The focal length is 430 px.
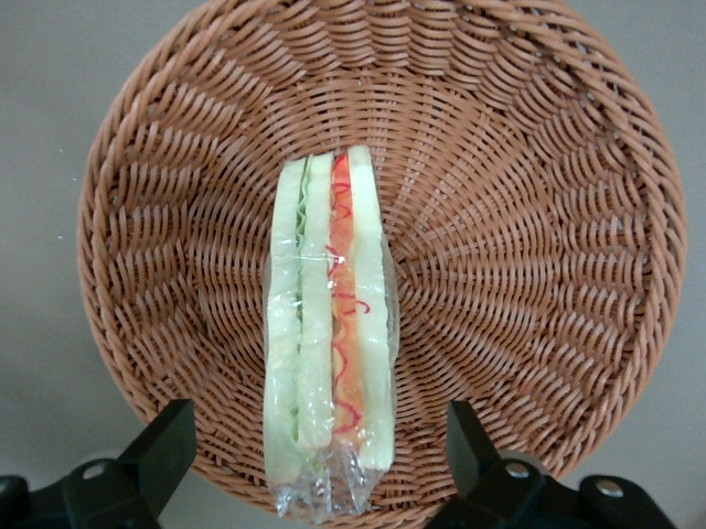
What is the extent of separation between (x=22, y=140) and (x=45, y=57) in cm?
5.0

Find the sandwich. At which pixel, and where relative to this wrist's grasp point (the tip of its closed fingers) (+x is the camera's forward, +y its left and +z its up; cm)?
(329, 342), offset (0.1, -0.2, 2.5)

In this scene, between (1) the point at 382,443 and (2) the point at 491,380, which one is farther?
(2) the point at 491,380

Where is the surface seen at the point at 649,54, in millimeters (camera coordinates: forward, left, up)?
(226, -156, 115)

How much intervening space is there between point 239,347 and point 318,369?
122 mm

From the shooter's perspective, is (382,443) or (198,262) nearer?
(382,443)

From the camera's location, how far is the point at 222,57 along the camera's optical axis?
194mm

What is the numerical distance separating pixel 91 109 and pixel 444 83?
199mm

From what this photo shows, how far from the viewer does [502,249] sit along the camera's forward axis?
239 mm

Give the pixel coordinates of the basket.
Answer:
(530, 220)

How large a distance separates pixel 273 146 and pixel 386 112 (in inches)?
2.52

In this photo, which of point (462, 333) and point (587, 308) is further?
point (462, 333)

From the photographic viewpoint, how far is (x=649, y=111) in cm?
18.1

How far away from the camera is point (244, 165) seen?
0.237 m

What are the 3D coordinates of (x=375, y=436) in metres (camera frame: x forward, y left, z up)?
(0.153, -0.007, -0.060)

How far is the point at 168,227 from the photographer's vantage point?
0.788 ft

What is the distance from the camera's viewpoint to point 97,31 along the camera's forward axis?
0.233 metres

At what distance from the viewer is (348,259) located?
18.1cm

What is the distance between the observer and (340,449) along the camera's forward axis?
15.1cm
